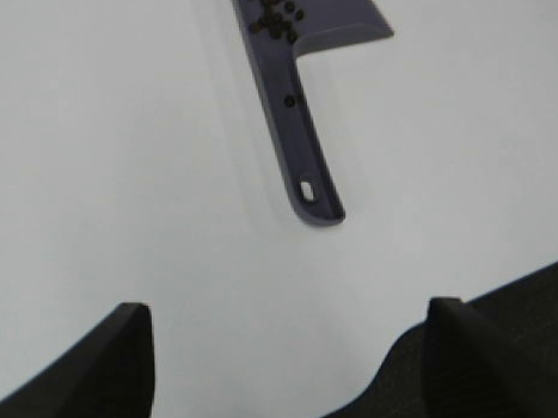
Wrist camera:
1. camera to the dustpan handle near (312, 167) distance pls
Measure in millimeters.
369 mm
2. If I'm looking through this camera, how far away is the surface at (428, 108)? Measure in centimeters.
40.3 cm
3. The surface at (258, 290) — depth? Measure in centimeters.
35.2 cm
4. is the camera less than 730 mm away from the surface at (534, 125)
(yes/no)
yes
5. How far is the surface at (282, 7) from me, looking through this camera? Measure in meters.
0.405 m
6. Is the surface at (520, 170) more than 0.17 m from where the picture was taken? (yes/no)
yes
